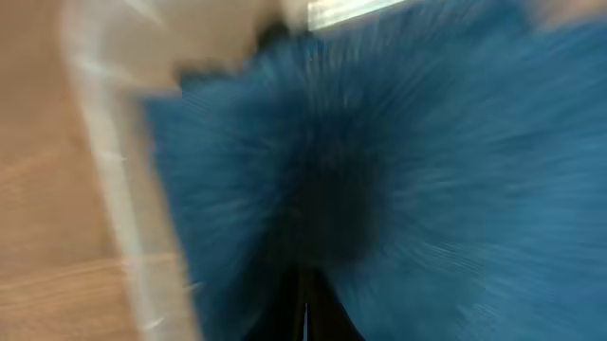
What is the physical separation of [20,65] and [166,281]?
0.119m

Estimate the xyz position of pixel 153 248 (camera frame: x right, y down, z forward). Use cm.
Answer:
(-7.2, 3.6, 14.5)

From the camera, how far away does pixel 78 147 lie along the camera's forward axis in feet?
0.462

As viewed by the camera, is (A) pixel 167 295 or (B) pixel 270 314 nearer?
(B) pixel 270 314

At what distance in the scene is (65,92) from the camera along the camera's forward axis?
0.140 metres

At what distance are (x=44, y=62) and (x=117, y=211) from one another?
75mm

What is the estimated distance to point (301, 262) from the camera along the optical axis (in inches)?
5.20

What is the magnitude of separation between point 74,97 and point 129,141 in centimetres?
3.1

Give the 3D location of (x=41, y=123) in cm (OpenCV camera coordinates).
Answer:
(-12.2, -2.2, 14.1)

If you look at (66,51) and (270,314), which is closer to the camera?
(270,314)

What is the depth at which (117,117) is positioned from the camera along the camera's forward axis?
0.142m

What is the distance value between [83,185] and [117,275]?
4.5 cm

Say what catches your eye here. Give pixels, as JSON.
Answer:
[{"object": "blue cloth", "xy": [455, 170]}]

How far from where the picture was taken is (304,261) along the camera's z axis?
0.432 feet

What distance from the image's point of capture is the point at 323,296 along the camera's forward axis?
0.232ft

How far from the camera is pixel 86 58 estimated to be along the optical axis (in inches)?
5.47

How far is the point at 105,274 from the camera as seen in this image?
0.474 ft
